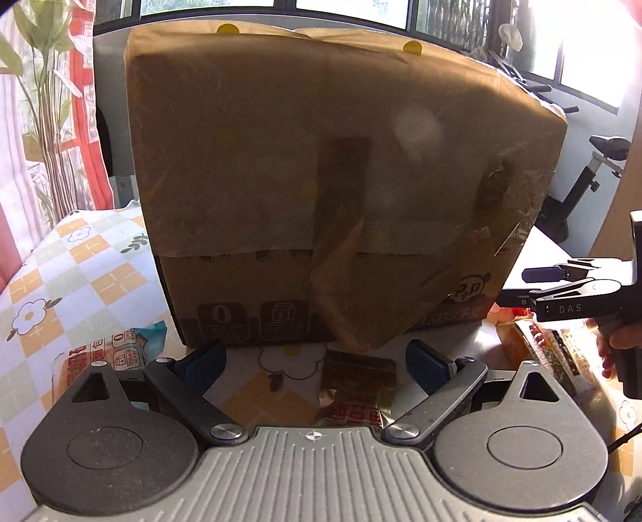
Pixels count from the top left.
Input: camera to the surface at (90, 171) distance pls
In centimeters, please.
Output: 52.1 cm
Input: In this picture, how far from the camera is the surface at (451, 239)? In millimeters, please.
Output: 188 mm
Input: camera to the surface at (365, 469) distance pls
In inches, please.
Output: 1.9 in
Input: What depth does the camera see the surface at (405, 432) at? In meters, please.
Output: 0.060 m
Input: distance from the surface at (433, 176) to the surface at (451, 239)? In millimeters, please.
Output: 49 mm
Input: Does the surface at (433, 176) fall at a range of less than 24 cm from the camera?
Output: yes
